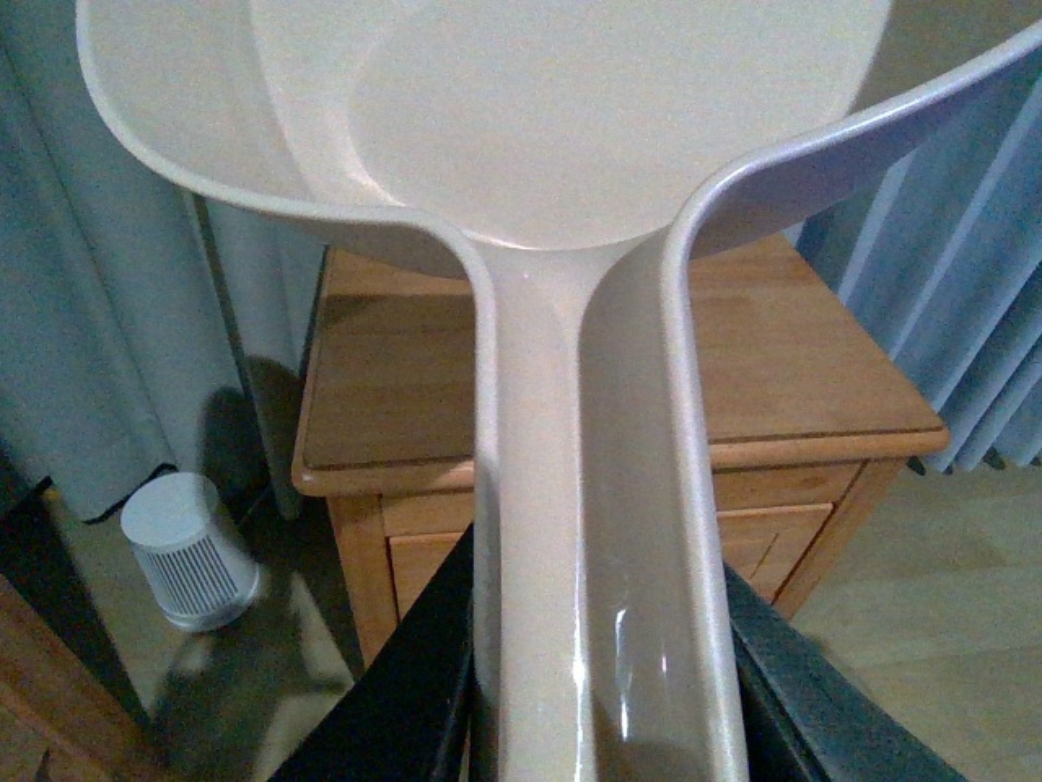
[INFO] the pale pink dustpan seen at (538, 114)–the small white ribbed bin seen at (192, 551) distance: 0.721 m
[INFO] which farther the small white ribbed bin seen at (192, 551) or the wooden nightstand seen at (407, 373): the small white ribbed bin
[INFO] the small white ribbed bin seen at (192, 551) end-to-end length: 0.206 m
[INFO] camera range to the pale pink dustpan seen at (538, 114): 0.171 m
